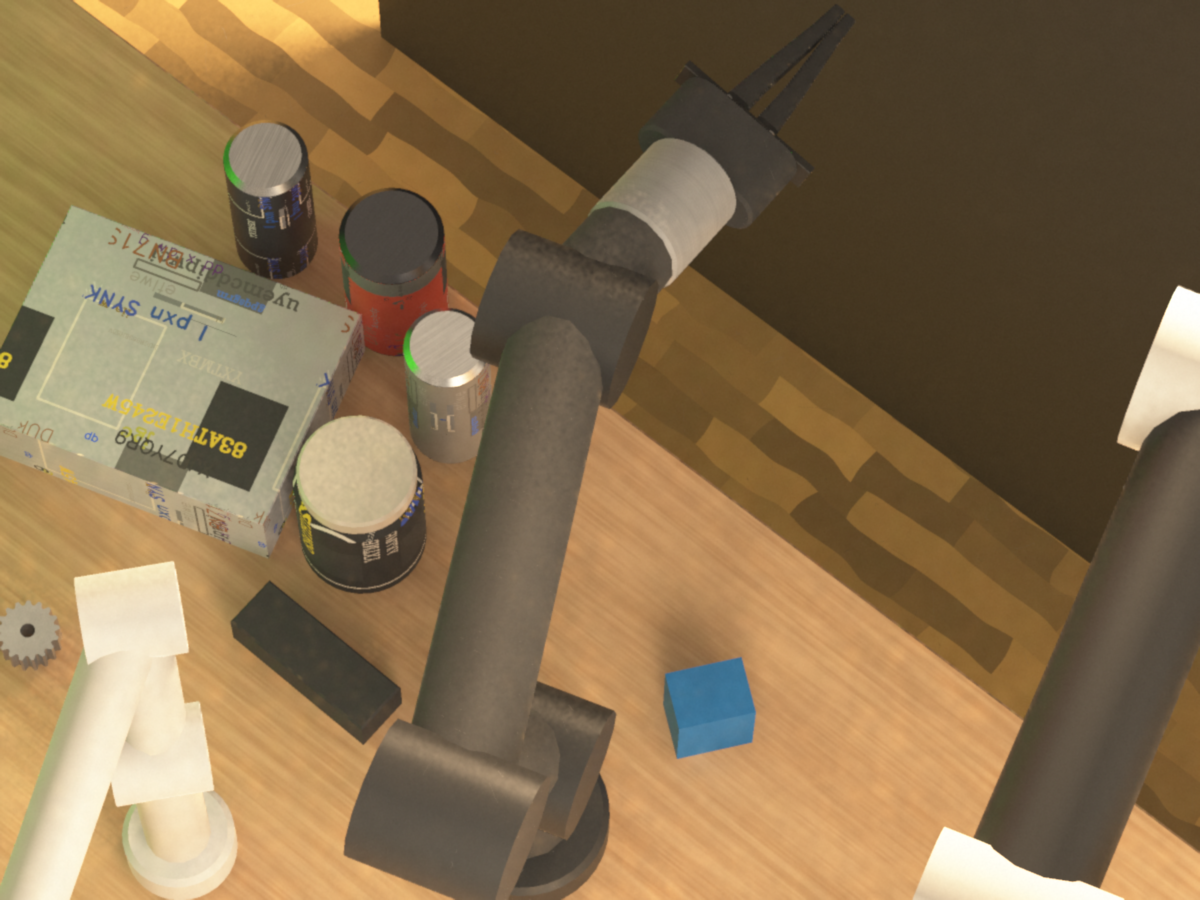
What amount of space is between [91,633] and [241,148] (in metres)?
0.417

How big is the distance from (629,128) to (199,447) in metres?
0.793

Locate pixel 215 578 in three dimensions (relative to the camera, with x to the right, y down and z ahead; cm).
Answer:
(-24.2, 8.1, 290.9)

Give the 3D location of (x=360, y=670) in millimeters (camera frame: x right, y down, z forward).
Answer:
(-148, 136, 2853)

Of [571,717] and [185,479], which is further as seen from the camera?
[185,479]

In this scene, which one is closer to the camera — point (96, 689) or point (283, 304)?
point (96, 689)

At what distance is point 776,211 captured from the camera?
3.508m

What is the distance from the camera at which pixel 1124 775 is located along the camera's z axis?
7.553 feet

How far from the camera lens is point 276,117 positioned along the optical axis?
3767mm

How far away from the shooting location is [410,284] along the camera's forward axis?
2863 mm

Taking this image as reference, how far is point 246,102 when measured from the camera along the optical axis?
377.2 cm

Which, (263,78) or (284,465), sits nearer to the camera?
(284,465)

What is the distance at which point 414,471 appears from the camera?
2.813 meters

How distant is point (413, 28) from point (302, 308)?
85.4 centimetres

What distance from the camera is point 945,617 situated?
3609 mm

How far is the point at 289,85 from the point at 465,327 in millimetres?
990

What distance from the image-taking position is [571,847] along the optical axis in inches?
110.55
